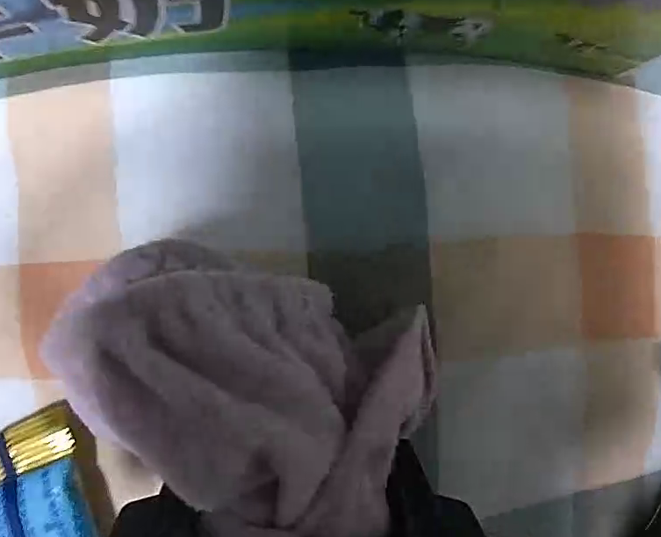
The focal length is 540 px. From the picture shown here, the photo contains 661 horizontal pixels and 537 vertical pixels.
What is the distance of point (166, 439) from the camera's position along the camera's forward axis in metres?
0.09

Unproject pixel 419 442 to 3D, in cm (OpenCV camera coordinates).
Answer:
(2.1, 3.9, 11.7)

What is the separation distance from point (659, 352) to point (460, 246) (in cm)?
6.6

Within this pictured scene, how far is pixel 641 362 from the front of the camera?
0.12 metres

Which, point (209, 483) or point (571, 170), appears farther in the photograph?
point (571, 170)

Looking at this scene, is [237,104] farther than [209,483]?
Yes

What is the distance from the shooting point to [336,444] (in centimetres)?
9.4

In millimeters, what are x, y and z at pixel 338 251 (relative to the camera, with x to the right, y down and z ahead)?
(2, -4, 115)

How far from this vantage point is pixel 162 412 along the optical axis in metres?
0.09

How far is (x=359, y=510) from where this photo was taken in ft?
0.30

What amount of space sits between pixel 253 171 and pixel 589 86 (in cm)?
8.9

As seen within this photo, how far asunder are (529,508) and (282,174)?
0.330ft

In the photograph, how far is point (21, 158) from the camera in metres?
0.11

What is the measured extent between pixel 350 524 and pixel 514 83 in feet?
0.34

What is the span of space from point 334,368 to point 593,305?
68mm

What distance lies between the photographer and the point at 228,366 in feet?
0.30

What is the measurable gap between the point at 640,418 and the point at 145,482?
0.421ft

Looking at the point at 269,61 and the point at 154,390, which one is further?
the point at 269,61

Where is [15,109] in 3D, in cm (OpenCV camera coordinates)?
(-7.2, -3.9, 10.6)

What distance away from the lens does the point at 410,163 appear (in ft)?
0.38

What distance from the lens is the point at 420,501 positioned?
3.57 inches
